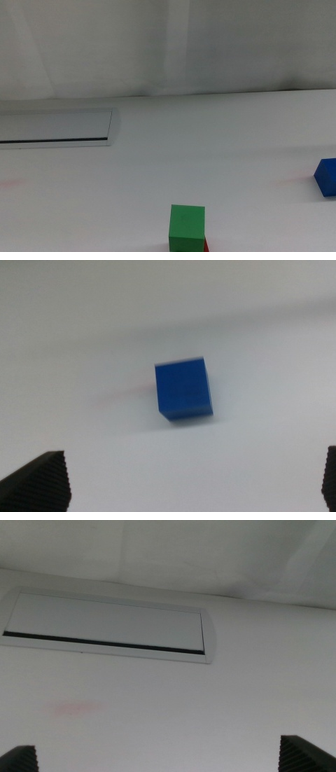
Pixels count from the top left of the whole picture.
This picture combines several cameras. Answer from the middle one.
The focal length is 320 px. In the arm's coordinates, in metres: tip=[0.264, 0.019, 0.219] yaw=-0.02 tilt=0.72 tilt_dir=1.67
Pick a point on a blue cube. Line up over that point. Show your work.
Blue cube: at (183, 389)
Going straight down, the gripper lands at: (215, 494)
Gap right in the image ≈ -0.027 m
Gap up in the image ≈ 0.094 m
Image right, in the arm's axes = (cos(yaw), sin(yaw)) = (cos(-0.02), sin(-0.02)) = (1.000, -0.020)
Image up, in the arm's axes = (-sin(yaw), cos(yaw)) = (0.020, 1.000)
Move = gap right × image right + gap up × image up = -0.027 × (1.000, -0.020) + 0.094 × (0.020, 1.000) = (-0.025, 0.095) m
Target = tip + move = (0.264, 0.019) + (-0.025, 0.095) = (0.239, 0.114) m
Distance to move = √((-0.025)² + 0.095²) = 0.098 m
Lined up before moving (within 0.02 m)? 0.098 ≥ 0.02, so no
